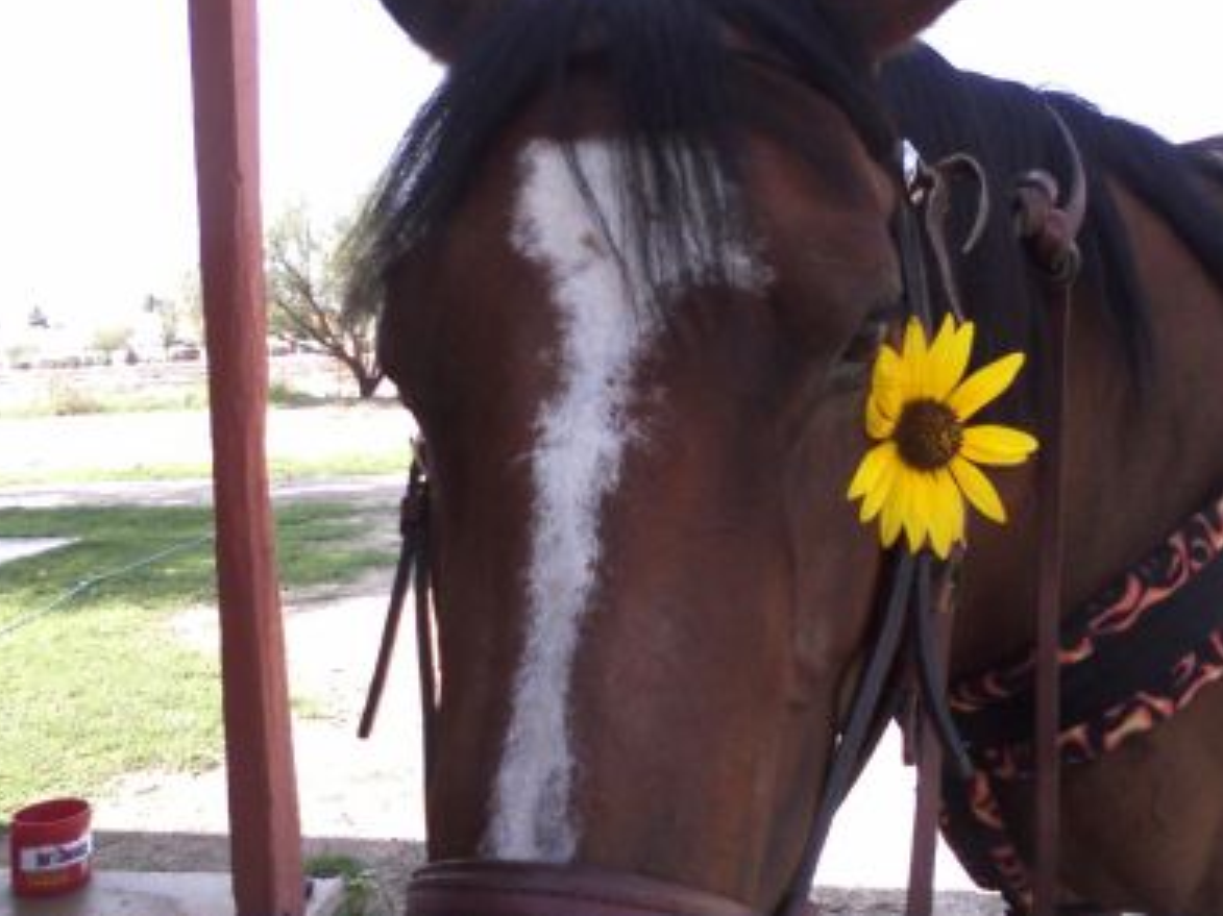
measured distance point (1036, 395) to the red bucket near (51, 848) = 2.13 m.
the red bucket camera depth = 3.01 m.
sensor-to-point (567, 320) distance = 1.24 m.
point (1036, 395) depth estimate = 1.57 m.
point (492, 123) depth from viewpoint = 1.34 m.
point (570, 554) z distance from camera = 1.20 m.
